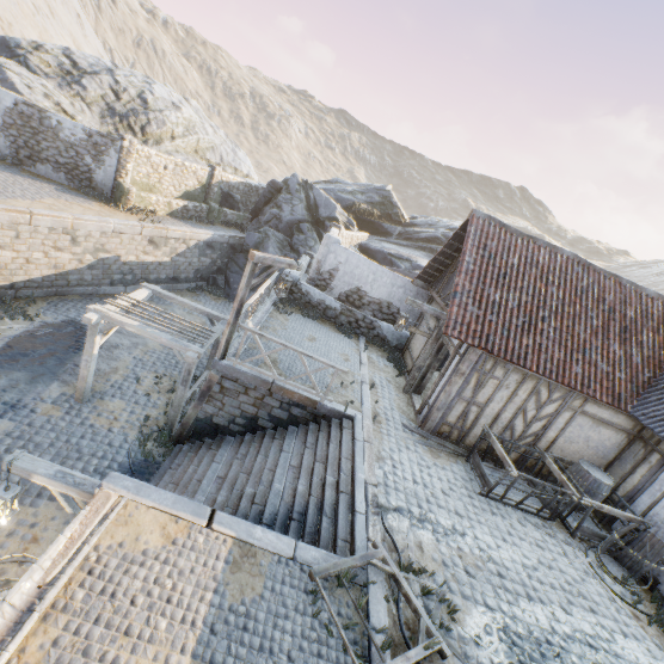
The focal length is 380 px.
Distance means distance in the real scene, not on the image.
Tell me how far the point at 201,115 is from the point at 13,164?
62.2 feet

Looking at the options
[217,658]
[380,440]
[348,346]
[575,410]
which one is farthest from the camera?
[348,346]

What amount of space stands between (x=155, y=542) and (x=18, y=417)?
747 centimetres

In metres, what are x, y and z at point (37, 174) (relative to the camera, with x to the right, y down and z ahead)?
(-14.20, -7.56, 18.19)

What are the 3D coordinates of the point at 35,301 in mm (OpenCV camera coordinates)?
(-11420, -1162, 14401)

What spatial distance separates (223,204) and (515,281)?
67.5 feet

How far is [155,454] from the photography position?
10.2 meters

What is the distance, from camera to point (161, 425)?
11587 millimetres

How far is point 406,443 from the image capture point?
10.1 m

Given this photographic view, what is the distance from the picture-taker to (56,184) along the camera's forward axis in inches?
711

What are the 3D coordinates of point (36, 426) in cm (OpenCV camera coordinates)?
(-773, 249, 972)

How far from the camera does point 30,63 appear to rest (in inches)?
883

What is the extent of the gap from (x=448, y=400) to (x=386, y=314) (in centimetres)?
646

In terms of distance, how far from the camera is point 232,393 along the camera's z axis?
33.8ft

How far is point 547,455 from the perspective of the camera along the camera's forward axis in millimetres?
10341

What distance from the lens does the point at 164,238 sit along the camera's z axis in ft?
62.0

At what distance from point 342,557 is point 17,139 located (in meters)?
22.8

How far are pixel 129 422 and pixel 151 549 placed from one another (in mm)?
7170

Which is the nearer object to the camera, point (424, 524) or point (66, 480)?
point (66, 480)

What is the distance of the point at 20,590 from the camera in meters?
3.97

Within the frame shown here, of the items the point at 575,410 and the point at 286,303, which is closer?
the point at 575,410

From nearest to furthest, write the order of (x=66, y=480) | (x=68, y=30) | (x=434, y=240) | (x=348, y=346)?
(x=66, y=480) → (x=348, y=346) → (x=434, y=240) → (x=68, y=30)

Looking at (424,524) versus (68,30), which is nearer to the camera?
(424,524)
